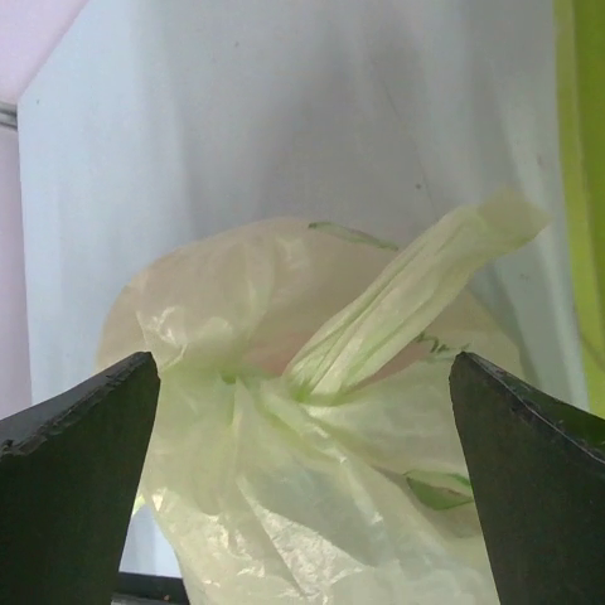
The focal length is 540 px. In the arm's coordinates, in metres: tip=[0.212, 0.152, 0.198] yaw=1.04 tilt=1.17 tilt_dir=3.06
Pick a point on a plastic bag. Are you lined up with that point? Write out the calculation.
Plastic bag: pixel (304, 485)
Going straight down, the gripper lands at: (561, 361)
Gap right in the image ≈ -0.030 m
Gap up in the image ≈ -0.042 m
Image right, in the arm's axes = (cos(yaw), sin(yaw)) = (cos(1.04), sin(1.04)) = (0.506, 0.862)
Image up, in the arm's axes = (-sin(yaw), cos(yaw)) = (-0.862, 0.506)
Move = gap right × image right + gap up × image up = -0.030 × (0.506, 0.862) + (-0.042) × (-0.862, 0.506) = (0.021, -0.047) m
Goal = tip + move = (0.212, 0.152) + (0.021, -0.047) = (0.233, 0.105) m
Distance to move = √(0.021² + (-0.047)²) = 0.051 m
Lined up (within 0.02 m)? 0.051 ≥ 0.02, so no
